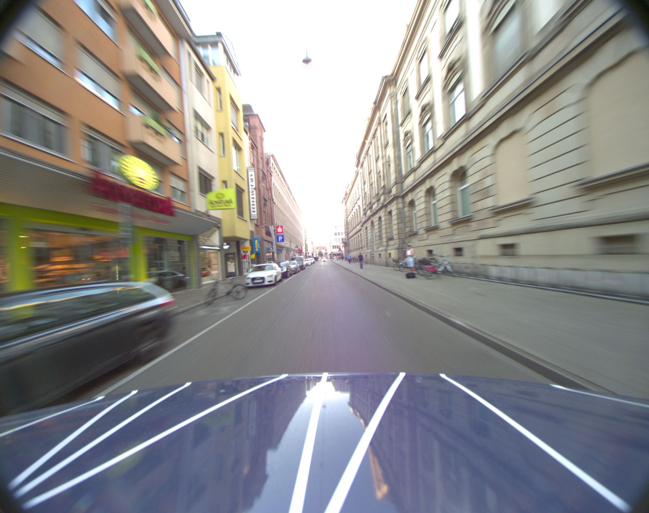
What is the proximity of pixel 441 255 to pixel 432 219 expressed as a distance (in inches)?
136

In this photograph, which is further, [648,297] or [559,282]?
[559,282]

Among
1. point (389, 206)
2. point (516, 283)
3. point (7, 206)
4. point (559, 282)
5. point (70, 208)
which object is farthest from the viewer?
point (389, 206)

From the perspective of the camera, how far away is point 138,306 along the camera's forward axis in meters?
4.33

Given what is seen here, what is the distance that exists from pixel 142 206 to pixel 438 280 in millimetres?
12921

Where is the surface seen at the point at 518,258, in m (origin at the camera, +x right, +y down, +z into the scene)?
(7.37, -0.04, 8.72)

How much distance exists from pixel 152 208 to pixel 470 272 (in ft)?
44.6

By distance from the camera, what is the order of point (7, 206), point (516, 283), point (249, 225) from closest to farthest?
1. point (7, 206)
2. point (516, 283)
3. point (249, 225)

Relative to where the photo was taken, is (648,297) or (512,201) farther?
(512,201)

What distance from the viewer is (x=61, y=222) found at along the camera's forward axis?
691cm

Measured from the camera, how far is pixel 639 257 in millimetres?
5456

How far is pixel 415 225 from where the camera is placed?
778 inches

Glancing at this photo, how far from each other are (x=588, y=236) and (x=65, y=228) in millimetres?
15253

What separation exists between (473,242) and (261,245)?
23.1 meters

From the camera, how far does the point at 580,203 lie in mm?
6607

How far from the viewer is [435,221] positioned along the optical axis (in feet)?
53.8

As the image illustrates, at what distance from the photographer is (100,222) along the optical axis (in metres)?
7.91

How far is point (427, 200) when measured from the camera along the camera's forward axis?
16493 millimetres

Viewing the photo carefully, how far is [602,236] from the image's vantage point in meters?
5.93

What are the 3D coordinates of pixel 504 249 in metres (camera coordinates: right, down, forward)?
(7.34, -0.39, 9.37)

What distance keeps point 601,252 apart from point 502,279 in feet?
11.4

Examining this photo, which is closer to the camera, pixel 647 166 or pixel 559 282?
pixel 647 166

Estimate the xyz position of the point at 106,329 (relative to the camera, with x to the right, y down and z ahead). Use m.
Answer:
(-3.11, 0.99, 3.23)
